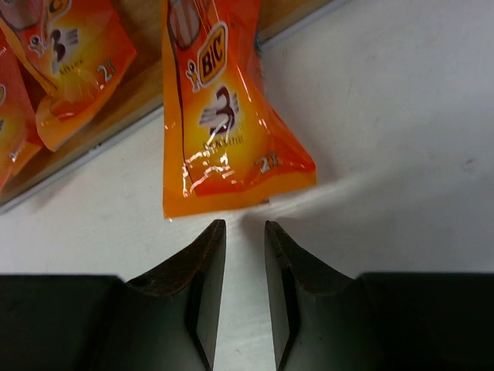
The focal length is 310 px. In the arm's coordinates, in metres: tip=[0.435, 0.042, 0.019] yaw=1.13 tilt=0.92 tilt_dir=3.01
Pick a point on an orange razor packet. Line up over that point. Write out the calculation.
Orange razor packet: at (72, 44)
Going straight down, the gripper lands at: (248, 219)
Offset right in the picture: about -0.085 m
Offset up in the picture: about 0.091 m
Picture right, in the arm's axes = (cos(yaw), sin(yaw)) = (cos(1.13), sin(1.13)) = (0.427, 0.904)
Picture up, in the arm's axes = (-sin(yaw), cos(yaw)) = (-0.904, 0.427)
Move = offset right * picture right + offset up * picture up = -0.085 * (0.427, 0.904) + 0.091 * (-0.904, 0.427) = (-0.119, -0.038) m
New position = tip + move = (0.435, 0.042) + (-0.119, -0.038) = (0.316, 0.004) m
Distance to move = sqrt((-0.119)^2 + (-0.038)^2) = 0.125 m
Lined up before moving (within 0.02 m)? 0.125 >= 0.02, so no
